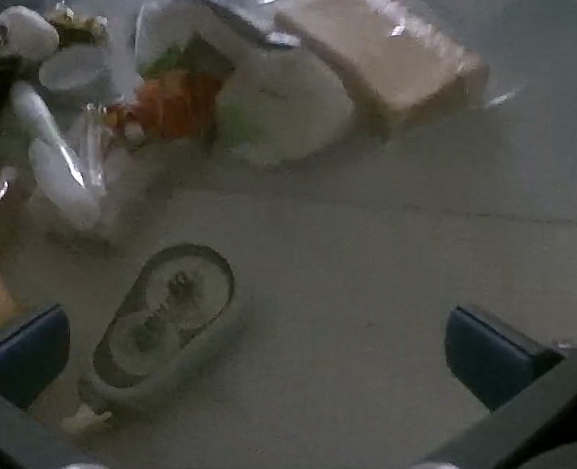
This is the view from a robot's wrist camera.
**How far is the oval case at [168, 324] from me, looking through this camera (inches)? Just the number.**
9.0

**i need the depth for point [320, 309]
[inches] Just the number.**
9.5

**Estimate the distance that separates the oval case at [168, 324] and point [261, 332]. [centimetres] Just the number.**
3.6

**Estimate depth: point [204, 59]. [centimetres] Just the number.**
28.5

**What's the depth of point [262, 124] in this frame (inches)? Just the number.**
11.0

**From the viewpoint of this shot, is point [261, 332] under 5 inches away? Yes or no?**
No

